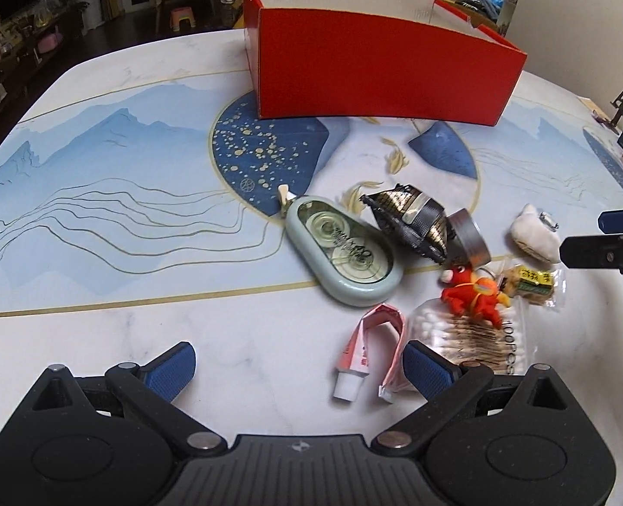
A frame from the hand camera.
So how far away from us is the folded pink tube at (x=353, y=352) in this picture? Answer in cm. Just the number. Answer: 15.1
What's the depth to the open red box at (x=381, y=69)? Answer in cm. Just the number. Answer: 25.0
Relative to the camera, is the spot at (x=253, y=80) farther off than the dark foil packet at (x=411, y=223)? Answer yes or no. Answer: yes
What depth does the camera see the red toy at (x=474, y=297) at? Answer in cm. Just the number. Answer: 16.7
Please report how much more distance separates the camera from the spot at (x=507, y=275) than from the spot at (x=449, y=425). Answer in cm. Just the number. Answer: 12.6
